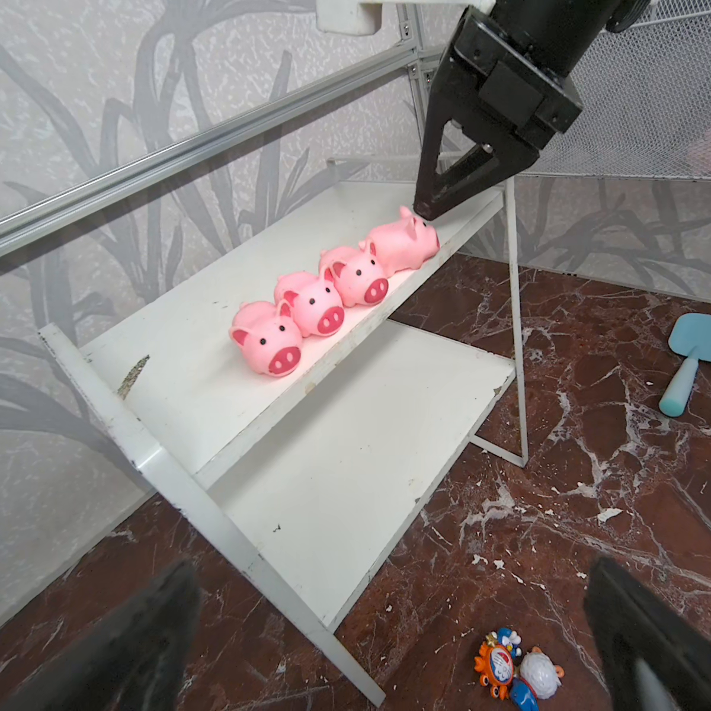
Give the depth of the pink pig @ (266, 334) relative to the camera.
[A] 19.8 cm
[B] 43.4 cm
[A] 19.8 cm
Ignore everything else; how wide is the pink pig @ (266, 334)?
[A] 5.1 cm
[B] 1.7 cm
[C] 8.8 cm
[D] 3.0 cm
[D] 3.0 cm
